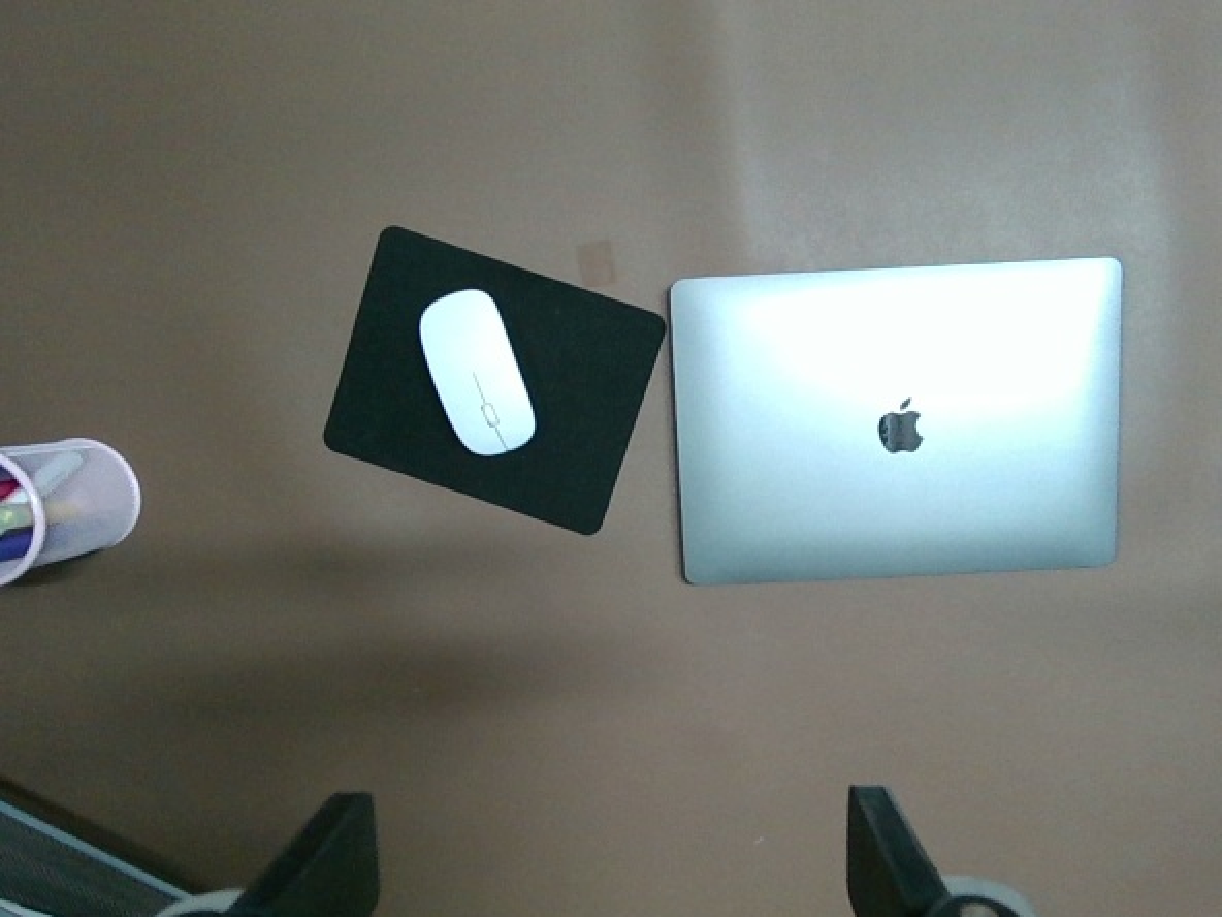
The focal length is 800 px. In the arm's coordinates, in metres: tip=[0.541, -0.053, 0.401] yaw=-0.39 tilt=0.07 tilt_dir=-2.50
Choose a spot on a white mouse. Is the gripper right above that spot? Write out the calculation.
White mouse: pixel (465, 341)
Going straight down, the gripper lands at: (674, 505)
Error right in the image ≈ -0.135 m
Error up in the image ≈ 0.116 m
Image right, in the arm's axes = (cos(yaw), sin(yaw)) = (cos(-0.39), sin(-0.39)) = (0.925, -0.380)
Image up, in the arm's axes = (-sin(yaw), cos(yaw)) = (0.380, 0.925)
Move = error right · image right + error up · image up = -0.135 · (0.925, -0.380) + 0.116 · (0.380, 0.925) = (-0.081, 0.159) m
Goal = tip + move = (0.541, -0.053) + (-0.081, 0.159) = (0.460, 0.106) m
Distance to move = √((-0.081)² + 0.159²) = 0.178 m
Lined up (within 0.02 m)? 0.178 ≥ 0.02, so no
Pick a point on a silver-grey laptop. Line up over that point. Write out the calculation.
Silver-grey laptop: pixel (888, 422)
Going straight down, the gripper lands at: (674, 505)
Error right in the image ≈ 0.148 m
Error up in the image ≈ 0.055 m
Image right, in the arm's axes = (cos(yaw), sin(yaw)) = (cos(-0.39), sin(-0.39)) = (0.925, -0.380)
Image up, in the arm's axes = (-sin(yaw), cos(yaw)) = (0.380, 0.925)
Move = error right · image right + error up · image up = 0.148 · (0.925, -0.380) + 0.055 · (0.380, 0.925) = (0.158, -0.005) m
Goal = tip + move = (0.541, -0.053) + (0.158, -0.005) = (0.699, -0.058) m
Distance to move = √(0.158² + (-0.005)²) = 0.158 m
Lined up already (within 0.02 m)? 0.158 ≥ 0.02, so no
